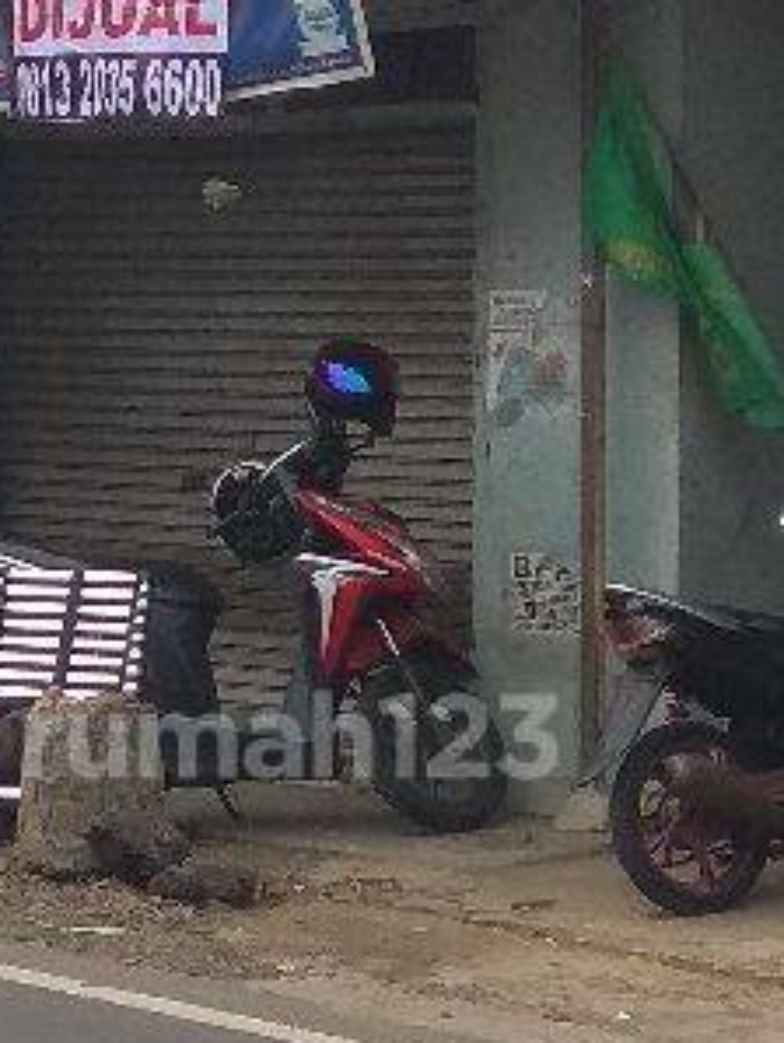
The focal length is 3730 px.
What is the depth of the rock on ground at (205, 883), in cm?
1118.0
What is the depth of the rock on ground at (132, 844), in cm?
1151.6
